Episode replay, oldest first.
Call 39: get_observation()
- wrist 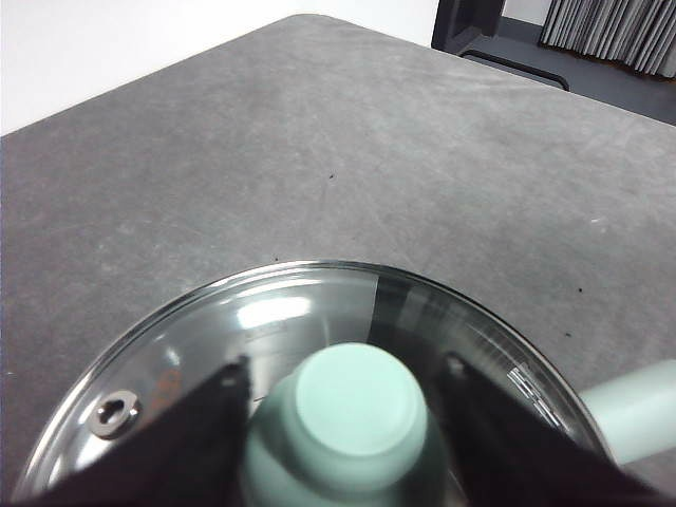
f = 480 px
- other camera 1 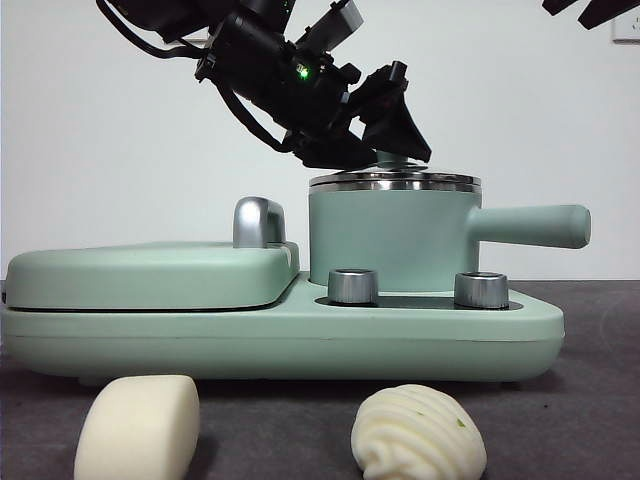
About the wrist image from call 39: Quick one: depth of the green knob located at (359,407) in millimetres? Approximately 93 mm
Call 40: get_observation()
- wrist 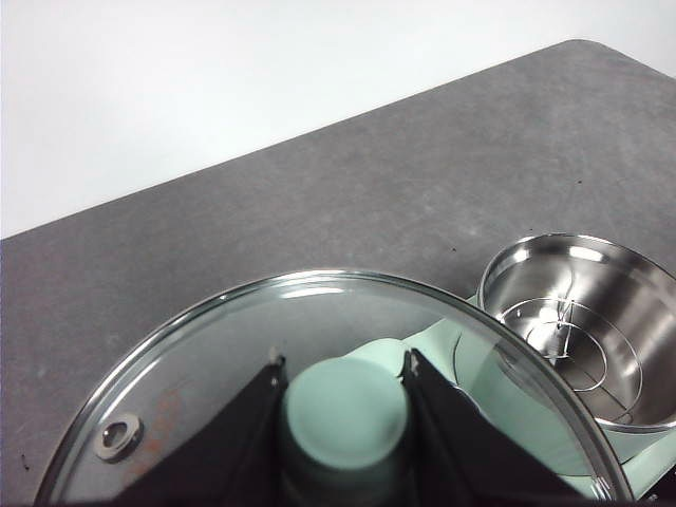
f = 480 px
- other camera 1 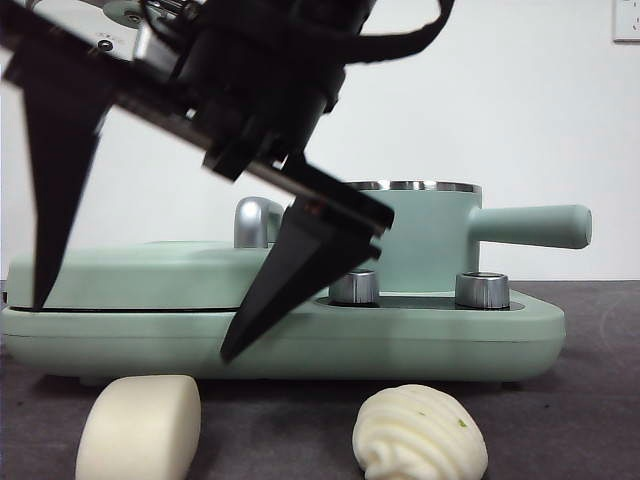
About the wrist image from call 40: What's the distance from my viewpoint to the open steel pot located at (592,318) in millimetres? Approximately 394 mm
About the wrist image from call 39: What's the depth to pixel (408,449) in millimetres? Approximately 92 mm
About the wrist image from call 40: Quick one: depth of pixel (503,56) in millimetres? Approximately 833 mm
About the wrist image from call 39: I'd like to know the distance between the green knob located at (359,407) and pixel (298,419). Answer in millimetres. Approximately 12 mm
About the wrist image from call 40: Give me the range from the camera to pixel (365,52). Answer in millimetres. Approximately 669 mm
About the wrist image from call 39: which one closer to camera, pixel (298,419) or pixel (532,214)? Pixel (298,419)
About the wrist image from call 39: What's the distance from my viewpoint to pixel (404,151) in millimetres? Approximately 511 mm
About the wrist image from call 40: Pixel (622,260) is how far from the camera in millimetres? Approximately 377 mm
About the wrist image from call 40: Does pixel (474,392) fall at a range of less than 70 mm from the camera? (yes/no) No
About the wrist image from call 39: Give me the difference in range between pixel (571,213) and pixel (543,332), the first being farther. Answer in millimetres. Approximately 105 mm
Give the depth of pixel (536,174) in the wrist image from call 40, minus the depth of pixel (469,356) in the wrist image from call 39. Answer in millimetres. 477 mm
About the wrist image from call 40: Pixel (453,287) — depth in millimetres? Approximately 519 mm
